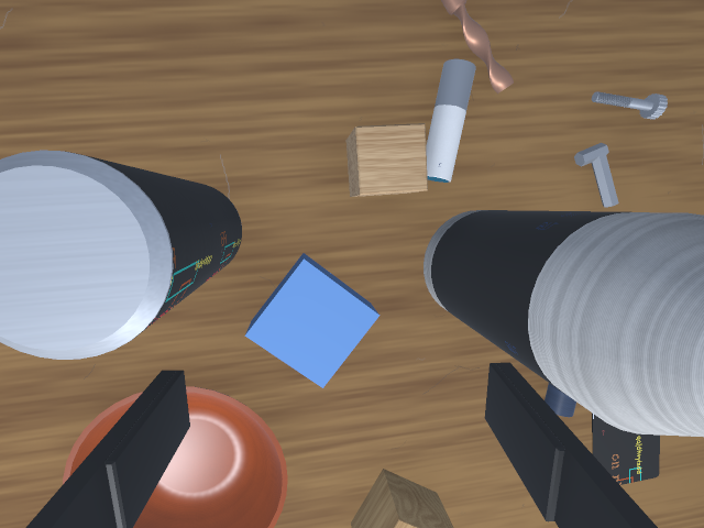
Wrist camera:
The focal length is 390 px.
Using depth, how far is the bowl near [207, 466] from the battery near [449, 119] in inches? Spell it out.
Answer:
ten inches
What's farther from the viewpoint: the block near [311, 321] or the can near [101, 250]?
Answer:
the block
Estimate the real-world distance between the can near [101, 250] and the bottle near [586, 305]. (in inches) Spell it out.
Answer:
five inches
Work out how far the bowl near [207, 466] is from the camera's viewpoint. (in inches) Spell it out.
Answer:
ten inches
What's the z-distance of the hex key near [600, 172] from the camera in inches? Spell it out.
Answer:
ten inches
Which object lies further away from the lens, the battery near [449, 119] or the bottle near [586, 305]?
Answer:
the battery
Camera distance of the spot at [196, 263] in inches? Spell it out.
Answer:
five inches
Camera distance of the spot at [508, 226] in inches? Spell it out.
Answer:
seven inches
